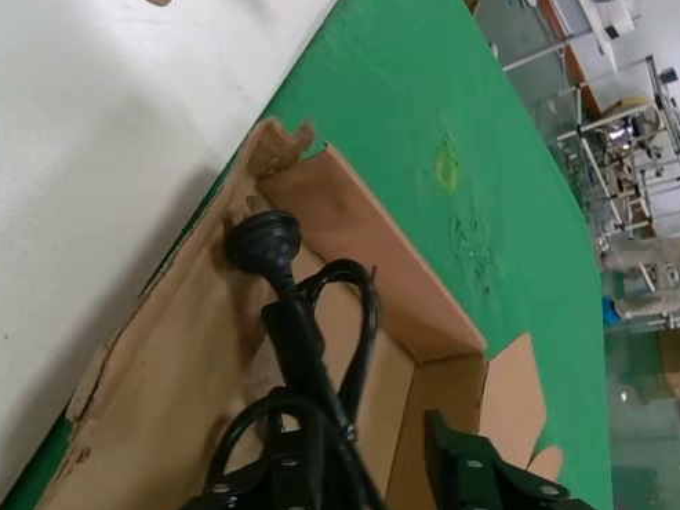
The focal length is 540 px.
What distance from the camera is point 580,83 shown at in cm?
466.9

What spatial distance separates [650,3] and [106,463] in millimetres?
4963

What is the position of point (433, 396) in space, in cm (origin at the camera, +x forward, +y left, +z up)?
(34.9, -6.0, -9.0)

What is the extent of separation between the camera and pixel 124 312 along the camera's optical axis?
0.225 metres

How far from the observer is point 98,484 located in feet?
0.644

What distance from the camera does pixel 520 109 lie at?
28.43 inches

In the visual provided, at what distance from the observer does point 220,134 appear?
0.291m

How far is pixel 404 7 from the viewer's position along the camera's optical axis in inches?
20.03

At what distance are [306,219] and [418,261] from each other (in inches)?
2.60

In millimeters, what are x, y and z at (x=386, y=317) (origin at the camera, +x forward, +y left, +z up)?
(343, -30, -39)

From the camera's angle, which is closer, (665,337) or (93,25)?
(93,25)

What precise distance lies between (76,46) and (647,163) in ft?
15.667

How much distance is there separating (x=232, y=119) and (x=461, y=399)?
216 mm

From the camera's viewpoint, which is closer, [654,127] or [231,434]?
[231,434]

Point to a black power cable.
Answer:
(297, 312)

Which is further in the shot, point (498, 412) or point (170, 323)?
point (498, 412)

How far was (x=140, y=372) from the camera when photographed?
218 millimetres

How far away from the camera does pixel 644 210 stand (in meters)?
4.214
